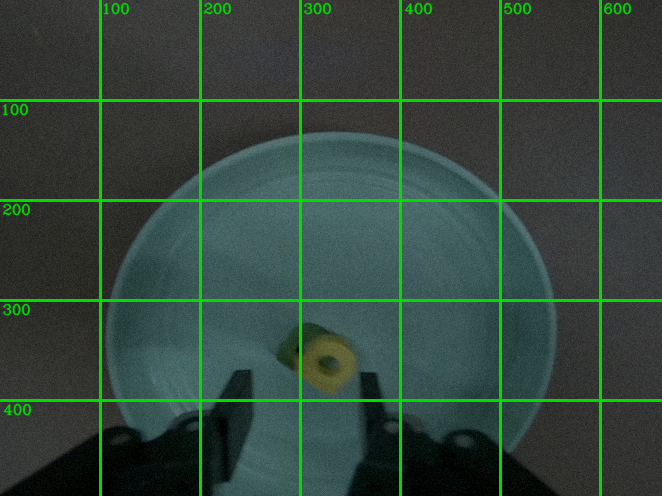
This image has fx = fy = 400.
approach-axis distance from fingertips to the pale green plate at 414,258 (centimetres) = 3
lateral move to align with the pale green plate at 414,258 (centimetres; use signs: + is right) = 5
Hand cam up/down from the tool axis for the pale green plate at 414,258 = up
